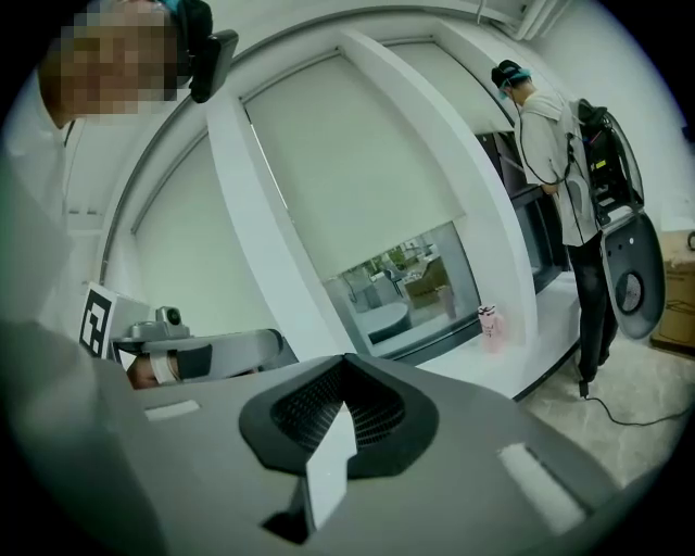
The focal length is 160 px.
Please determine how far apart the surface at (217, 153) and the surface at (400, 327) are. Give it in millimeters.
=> 1475 mm
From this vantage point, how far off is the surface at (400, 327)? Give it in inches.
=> 40.2 in
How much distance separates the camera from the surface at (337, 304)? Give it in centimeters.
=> 104.6 cm
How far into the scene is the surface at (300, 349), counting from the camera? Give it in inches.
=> 25.9 in
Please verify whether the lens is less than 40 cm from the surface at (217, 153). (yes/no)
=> no
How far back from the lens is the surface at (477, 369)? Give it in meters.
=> 0.613 m
